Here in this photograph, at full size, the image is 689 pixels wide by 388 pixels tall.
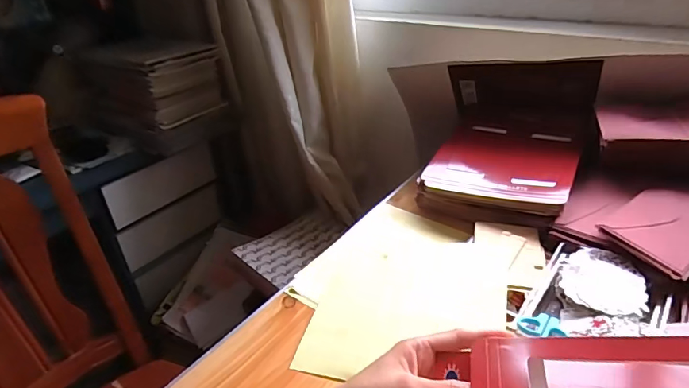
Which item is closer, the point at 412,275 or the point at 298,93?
the point at 412,275

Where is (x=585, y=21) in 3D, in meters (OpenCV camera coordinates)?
(0.416, -0.298, 0.781)

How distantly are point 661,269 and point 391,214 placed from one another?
13.62 inches

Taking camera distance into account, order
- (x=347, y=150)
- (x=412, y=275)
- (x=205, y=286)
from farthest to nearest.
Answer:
1. (x=205, y=286)
2. (x=347, y=150)
3. (x=412, y=275)

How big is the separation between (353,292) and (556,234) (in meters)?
0.271

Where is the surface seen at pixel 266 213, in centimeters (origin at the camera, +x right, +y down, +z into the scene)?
(-23.7, 5.9, 136.9)

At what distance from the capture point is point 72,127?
3.427 ft

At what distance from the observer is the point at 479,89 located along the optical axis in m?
0.797

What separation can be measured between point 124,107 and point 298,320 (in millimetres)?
795

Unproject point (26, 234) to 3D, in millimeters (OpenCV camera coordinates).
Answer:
(-524, 67, 744)

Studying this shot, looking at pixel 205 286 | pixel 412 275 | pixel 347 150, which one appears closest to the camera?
pixel 412 275

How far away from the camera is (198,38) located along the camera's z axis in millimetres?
1146

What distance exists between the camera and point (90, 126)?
3.464 ft

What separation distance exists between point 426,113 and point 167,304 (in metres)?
0.821

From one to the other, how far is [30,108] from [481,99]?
2.407 ft

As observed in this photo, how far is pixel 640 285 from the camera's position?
0.494 m

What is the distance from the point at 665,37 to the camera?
69.6cm

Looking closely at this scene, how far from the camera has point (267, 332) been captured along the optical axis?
0.529m

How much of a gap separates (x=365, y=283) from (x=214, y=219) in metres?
0.840

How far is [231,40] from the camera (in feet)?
3.714

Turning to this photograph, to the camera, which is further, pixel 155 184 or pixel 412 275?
pixel 155 184

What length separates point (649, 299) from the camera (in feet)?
1.576

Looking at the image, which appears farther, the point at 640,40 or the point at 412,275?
the point at 640,40
